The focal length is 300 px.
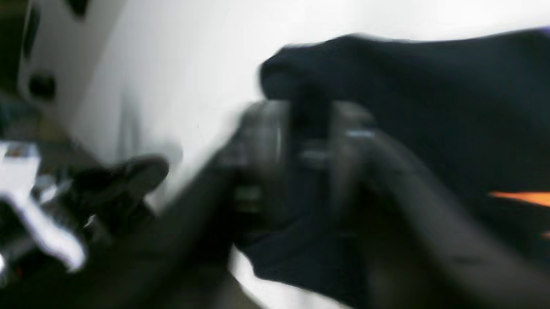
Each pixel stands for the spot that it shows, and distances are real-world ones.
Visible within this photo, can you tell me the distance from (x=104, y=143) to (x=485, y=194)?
0.561m

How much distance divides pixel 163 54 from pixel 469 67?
38.6cm

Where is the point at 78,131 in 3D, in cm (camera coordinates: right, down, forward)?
(-38.2, -4.5, 63.0)

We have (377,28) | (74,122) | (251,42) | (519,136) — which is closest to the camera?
(519,136)

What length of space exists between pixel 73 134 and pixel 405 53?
67.1 cm

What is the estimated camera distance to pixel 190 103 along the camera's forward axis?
38.3 centimetres

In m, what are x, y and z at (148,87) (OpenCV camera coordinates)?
(-0.180, -0.096, 0.452)

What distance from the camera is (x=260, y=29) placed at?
306 millimetres

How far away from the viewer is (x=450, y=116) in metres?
0.170

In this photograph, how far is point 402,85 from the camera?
0.614 ft

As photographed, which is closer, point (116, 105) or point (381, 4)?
point (381, 4)

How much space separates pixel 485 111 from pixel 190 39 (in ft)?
1.121

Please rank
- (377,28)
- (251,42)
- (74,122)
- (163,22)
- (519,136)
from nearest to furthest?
(519,136) < (377,28) < (251,42) < (163,22) < (74,122)

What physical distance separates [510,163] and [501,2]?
100mm

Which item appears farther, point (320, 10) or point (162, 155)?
point (162, 155)

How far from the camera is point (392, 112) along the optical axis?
0.192 metres

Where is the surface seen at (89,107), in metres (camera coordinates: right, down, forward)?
(-0.343, -0.088, 0.597)

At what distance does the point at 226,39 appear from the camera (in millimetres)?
341

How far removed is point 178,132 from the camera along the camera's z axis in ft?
1.301

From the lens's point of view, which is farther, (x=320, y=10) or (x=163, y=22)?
(x=163, y=22)

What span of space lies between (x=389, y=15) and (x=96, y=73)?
0.551 m

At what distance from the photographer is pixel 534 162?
5.73 inches

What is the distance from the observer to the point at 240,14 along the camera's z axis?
32.7cm
